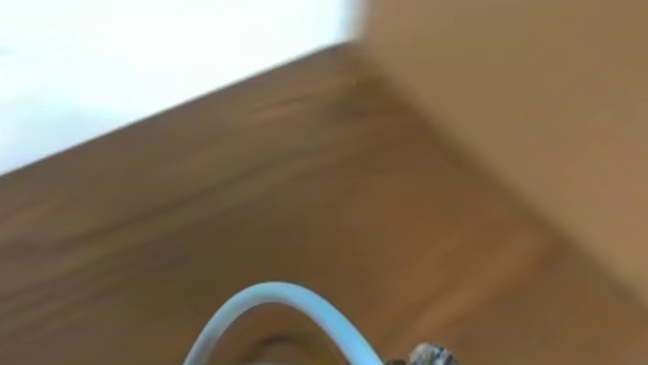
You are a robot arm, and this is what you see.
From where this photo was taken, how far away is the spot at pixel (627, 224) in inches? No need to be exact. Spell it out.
Nineteen inches.
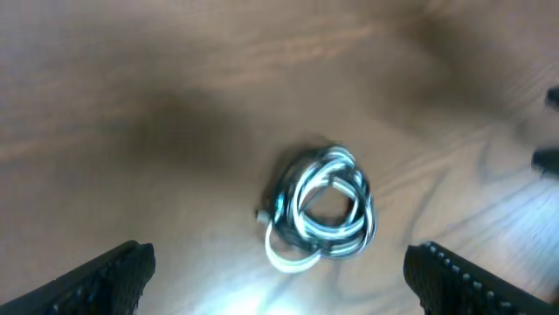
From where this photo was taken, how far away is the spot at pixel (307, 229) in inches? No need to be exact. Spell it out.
Ten inches.
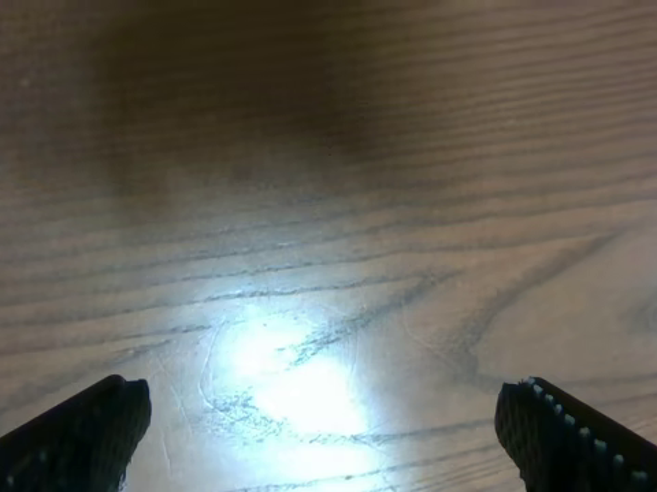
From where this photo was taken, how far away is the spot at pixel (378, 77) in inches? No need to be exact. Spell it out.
Six inches.
